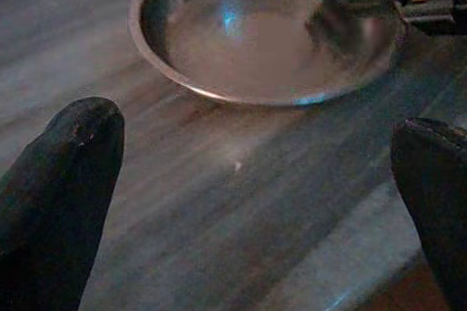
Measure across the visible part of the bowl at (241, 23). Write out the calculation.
Actual span ≈ 16.0 cm
Edges: (129, 23), (401, 23)
Span in the image = 401 − 129 = 272 px
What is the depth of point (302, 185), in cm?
17.6
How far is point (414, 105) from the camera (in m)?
0.206
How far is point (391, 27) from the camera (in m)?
0.243
